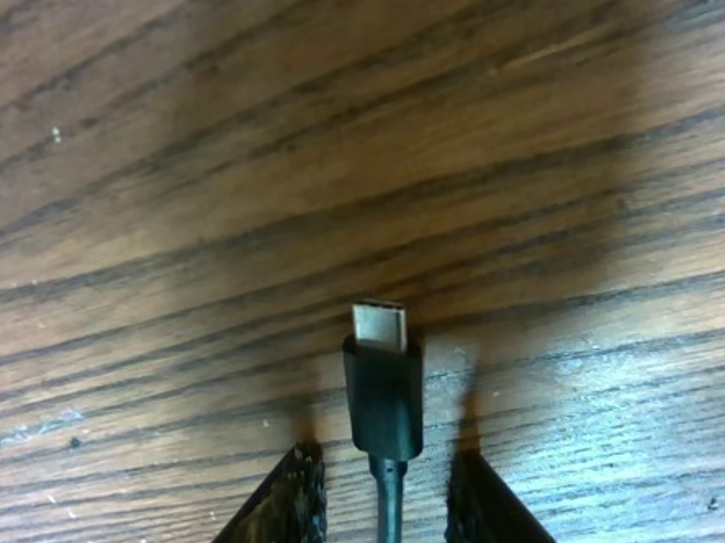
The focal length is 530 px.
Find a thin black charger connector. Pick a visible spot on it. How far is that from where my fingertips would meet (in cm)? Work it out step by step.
Where the fingertips would meet: at (394, 479), depth ≈ 9.5 cm
Thin black charger connector: at (380, 357), depth ≈ 8.0 cm
Forward = object depth - fingertip depth = 8.0 - 9.5 = -1.5 cm
Right of the fingertips ≈ -0.2 cm
Down from the fingertips ≈ -2.4 cm
Distance = √(forward² + right² + down²) = √((-1.5)² + (-0.2)² + (-2.4)²) = 2.8 cm
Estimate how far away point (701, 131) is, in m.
0.067
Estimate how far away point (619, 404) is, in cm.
8.7
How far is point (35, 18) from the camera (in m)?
0.069
